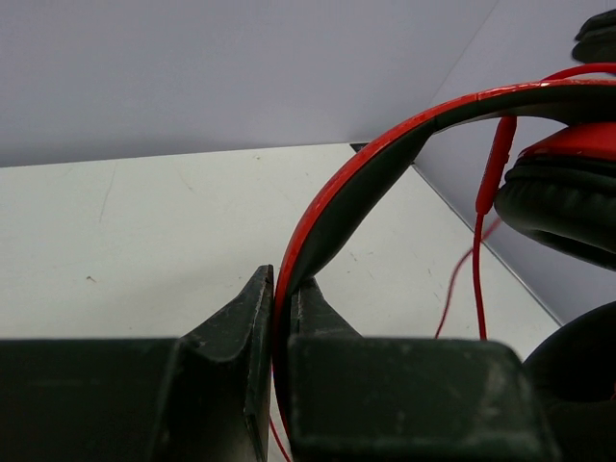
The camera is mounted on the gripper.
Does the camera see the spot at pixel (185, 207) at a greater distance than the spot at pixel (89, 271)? Yep.
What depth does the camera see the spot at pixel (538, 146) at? ~5 in.
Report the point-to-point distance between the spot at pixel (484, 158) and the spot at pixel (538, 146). ~25 in.
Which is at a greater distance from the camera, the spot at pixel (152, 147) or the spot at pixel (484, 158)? The spot at pixel (484, 158).
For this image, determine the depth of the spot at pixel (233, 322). ~4 in.
